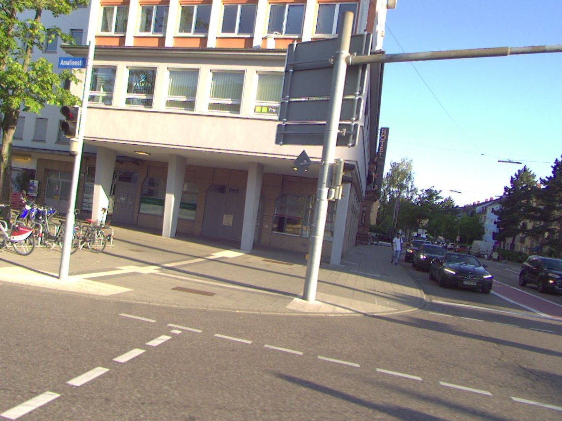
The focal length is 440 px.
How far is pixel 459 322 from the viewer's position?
1049 centimetres

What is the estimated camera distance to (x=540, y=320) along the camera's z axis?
12519 millimetres

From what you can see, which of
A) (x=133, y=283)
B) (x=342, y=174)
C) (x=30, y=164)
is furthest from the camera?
(x=30, y=164)

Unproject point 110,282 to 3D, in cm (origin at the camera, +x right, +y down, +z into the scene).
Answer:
(-348, 141, 854)

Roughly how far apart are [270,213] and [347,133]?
583 inches

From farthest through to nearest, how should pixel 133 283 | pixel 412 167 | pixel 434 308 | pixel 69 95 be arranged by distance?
pixel 412 167, pixel 69 95, pixel 434 308, pixel 133 283

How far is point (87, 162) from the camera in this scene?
27256 mm

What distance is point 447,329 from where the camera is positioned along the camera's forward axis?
9.22 m

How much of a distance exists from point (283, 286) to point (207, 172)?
15116mm

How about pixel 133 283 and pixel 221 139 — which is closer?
pixel 133 283

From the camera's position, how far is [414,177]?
74.7m

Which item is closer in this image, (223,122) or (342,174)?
(342,174)

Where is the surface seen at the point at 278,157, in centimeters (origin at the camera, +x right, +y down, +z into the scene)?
(-13, -206, 1782)

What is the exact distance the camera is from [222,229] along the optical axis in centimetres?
2507

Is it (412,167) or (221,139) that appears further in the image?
(412,167)

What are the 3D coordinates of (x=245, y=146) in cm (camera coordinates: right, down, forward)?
(-151, -255, 1806)

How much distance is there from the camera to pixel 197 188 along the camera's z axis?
2639cm

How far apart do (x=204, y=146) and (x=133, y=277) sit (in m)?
9.69

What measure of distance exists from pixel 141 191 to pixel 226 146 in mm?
10410

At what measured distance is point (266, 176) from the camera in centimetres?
2465

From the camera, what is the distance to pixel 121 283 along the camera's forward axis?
861 centimetres

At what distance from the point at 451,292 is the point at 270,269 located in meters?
7.27

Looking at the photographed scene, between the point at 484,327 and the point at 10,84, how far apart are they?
14.6 meters
